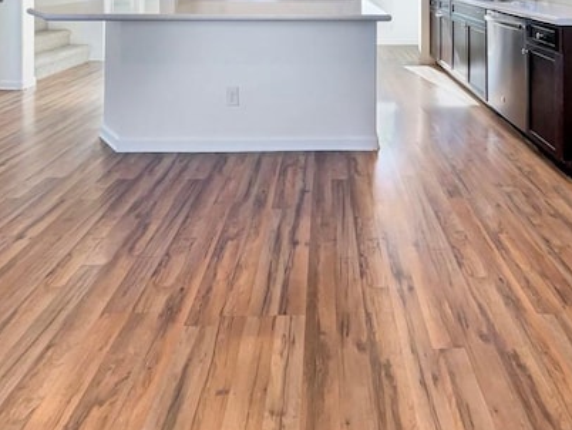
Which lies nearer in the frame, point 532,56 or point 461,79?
point 532,56

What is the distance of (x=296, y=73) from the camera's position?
4835mm

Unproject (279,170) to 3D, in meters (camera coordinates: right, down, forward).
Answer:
(-0.04, -0.26, 4.46)

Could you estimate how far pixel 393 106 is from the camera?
653 cm

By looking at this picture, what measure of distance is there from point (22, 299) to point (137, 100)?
2.50 meters

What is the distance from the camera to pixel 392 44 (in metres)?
11.6

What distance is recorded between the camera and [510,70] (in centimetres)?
525

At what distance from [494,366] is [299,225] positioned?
1.47 m

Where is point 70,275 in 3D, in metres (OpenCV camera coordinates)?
(-0.77, 0.21, 2.86)

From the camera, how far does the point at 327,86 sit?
485 cm

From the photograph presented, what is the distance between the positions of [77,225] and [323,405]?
6.11ft

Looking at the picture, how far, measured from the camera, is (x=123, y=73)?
4.90 metres

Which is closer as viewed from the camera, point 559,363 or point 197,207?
point 559,363

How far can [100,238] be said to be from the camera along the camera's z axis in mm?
3281

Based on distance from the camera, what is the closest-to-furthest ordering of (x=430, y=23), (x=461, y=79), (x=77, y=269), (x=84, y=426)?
(x=84, y=426)
(x=77, y=269)
(x=461, y=79)
(x=430, y=23)

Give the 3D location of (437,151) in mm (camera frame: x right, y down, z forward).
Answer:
(958, -399, 4841)

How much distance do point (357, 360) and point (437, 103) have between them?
482 centimetres

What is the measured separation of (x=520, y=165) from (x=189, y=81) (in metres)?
2.09

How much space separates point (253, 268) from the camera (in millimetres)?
2925

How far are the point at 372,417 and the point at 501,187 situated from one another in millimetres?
2415

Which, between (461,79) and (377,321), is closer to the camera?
(377,321)

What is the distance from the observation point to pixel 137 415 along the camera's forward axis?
1.92 metres

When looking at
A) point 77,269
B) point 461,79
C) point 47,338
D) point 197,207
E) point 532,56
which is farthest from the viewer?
point 461,79
